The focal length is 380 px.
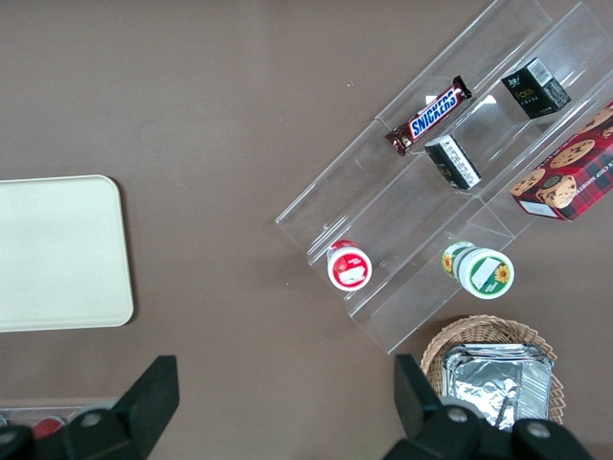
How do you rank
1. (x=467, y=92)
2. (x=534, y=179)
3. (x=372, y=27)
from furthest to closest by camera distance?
(x=372, y=27) → (x=467, y=92) → (x=534, y=179)

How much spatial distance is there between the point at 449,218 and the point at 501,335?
0.215 m

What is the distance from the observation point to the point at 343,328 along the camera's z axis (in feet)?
2.133

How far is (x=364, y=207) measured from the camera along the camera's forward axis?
0.616m

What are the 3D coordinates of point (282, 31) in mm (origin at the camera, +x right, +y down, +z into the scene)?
(-46, -299, 582)

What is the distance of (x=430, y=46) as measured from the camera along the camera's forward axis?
0.582 metres

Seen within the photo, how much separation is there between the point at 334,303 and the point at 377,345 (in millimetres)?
107

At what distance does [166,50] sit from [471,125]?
48.5 centimetres

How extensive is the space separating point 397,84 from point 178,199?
39.2 centimetres

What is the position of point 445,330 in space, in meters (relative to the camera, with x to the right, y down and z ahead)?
(0.213, 0.165, 0.609)

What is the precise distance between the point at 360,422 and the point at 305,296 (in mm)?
248

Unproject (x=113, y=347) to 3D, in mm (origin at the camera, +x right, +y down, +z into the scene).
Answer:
(-344, 208, 661)

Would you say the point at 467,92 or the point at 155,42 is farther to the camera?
the point at 155,42

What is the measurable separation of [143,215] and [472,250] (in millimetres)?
501

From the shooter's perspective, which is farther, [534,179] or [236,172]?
[236,172]

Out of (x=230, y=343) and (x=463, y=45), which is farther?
(x=230, y=343)

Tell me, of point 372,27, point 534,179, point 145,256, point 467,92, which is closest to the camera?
point 534,179

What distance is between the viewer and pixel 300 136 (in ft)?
1.979

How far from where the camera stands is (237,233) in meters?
0.628

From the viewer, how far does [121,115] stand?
0.602m

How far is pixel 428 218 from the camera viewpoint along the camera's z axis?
619mm

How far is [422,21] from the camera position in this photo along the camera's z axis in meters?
0.578

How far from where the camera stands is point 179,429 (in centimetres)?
67.6
